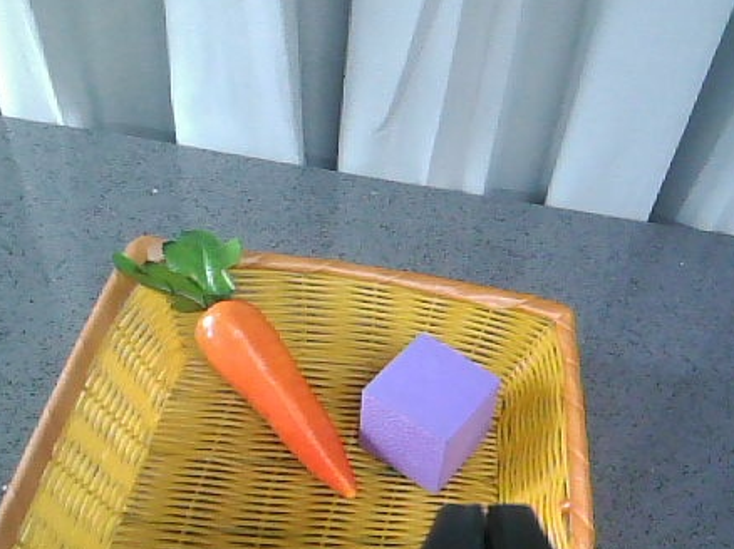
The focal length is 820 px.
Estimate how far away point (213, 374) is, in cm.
52.7
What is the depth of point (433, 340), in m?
0.507
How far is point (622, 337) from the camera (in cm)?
64.4
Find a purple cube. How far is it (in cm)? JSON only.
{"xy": [431, 400], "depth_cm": 47.8}
